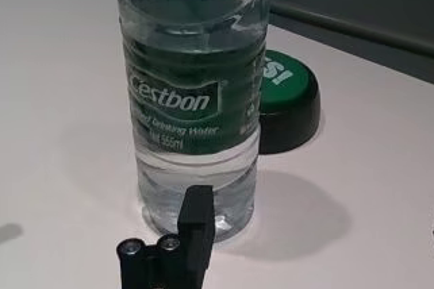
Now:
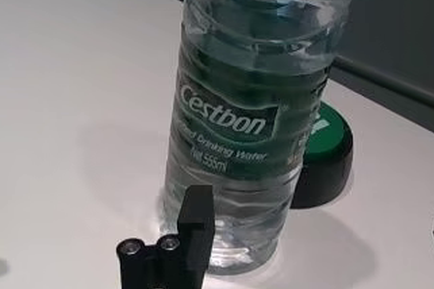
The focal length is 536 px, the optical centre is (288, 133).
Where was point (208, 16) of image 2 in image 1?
[137, 10]
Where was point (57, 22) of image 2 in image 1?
[36, 23]
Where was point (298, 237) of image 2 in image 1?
[271, 199]
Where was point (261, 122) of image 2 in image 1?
[205, 98]
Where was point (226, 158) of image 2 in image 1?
[181, 136]
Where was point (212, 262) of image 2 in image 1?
hidden
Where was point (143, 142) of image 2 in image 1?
[124, 129]
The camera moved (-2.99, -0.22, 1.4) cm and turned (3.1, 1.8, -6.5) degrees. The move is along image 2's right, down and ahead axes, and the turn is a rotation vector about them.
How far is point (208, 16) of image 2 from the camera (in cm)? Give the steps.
Match in image 1: (137, 10)
Lens distortion: small
With the camera's turn undone = (137, 10) rotated by (-3.1, -1.8, 6.5) degrees = (134, 22)
Disparity in x = 134 - 208 = -74 px
Pixels from centre = 134 - 288 = -154 px
Depth = (focal length * move right - pixels from centre * move ahead) / disparity = (536 * (-2.99) - (-154) * 1.4) / (-74) = (-1602.64 - (-215.6)) / (-74) = -1387.04 / (-74) = 18.7 cm
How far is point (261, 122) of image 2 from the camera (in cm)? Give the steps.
Match in image 1: (205, 98)
Lens distortion: small
With the camera's turn undone = (205, 98) rotated by (-3.1, -1.8, 6.5) degrees = (191, 117)
Disparity in x = 191 - 261 = -70 px
Pixels from centre = 191 - 288 = -97 px
Depth = (focal length * move right - pixels from centre * move ahead) / disparity = (536 * (-2.99) - (-97) * 1.4) / (-70) = (-1602.64 - (-135.8)) / (-70) = -1466.84 / (-70) = 21.0 cm
